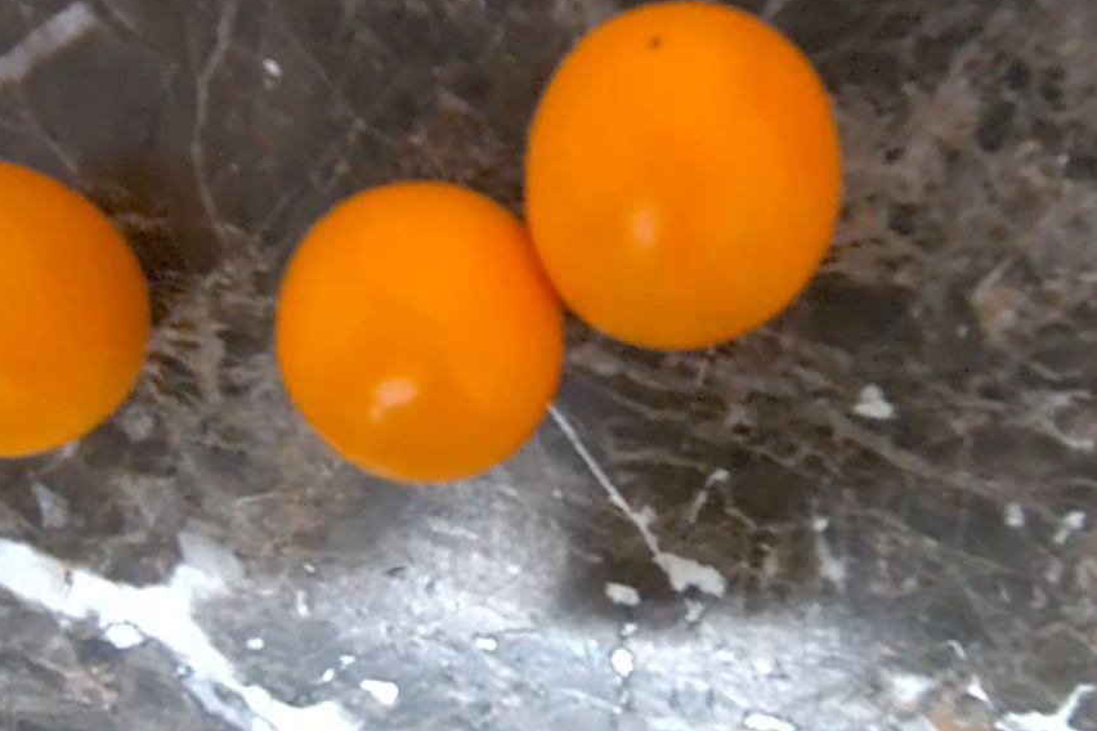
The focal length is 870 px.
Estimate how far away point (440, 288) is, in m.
0.092
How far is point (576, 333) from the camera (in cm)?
11.7
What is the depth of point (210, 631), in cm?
13.7
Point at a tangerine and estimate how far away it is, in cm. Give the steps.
Position in the image: (685, 166)
Endpoints: (525, 175), (841, 175)
Span in pixels = 841 - 525 = 316 px
Real span ~ 3.2 cm
Depth = focal length * real span / span in pixels = 870 * 3.2 / 316 = 8.8 cm
